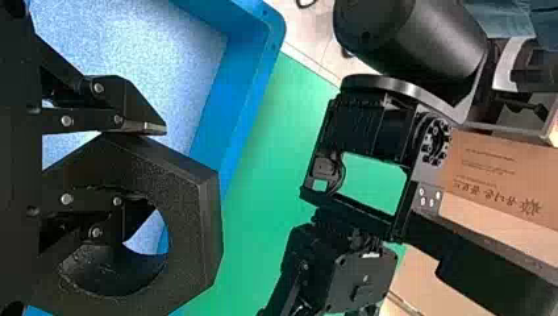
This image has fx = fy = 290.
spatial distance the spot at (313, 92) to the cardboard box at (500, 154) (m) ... 2.06
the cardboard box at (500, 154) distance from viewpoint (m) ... 1.94
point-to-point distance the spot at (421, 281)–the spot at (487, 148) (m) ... 1.07
